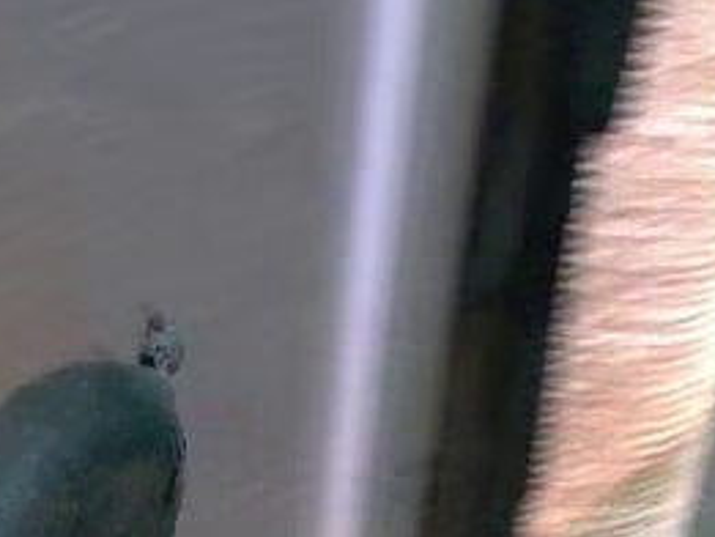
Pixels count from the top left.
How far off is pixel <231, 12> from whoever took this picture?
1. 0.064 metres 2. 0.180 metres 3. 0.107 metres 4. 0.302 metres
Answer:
3.
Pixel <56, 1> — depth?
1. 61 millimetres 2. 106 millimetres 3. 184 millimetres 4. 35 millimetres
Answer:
2.
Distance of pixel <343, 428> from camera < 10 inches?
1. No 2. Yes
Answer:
2.
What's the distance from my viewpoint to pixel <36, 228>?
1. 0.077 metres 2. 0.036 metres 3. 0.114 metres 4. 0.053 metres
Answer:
3.
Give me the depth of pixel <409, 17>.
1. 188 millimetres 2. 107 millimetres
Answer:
2.
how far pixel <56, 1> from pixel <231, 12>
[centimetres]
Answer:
1.6 centimetres
